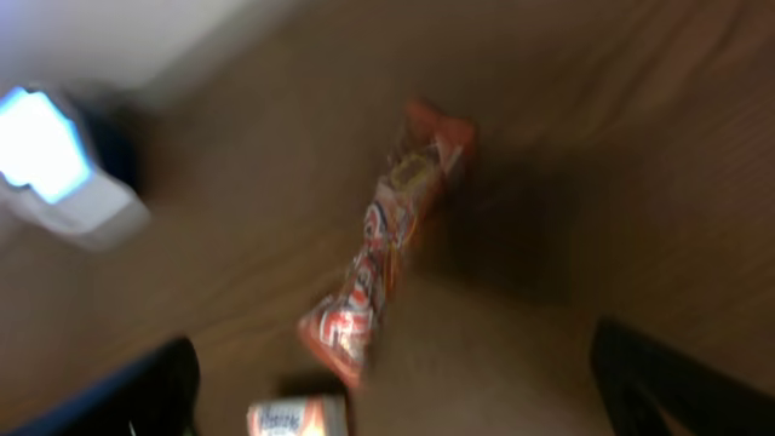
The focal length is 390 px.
how much left or right till im lined up with the red snack packet at pixel (431, 155) Answer: Just about 1.3 in to the right.
How far ahead of your fingertips is the red snack packet at pixel (431, 155), counting only the way the gripper faces? Answer: Something like 7.7 in.
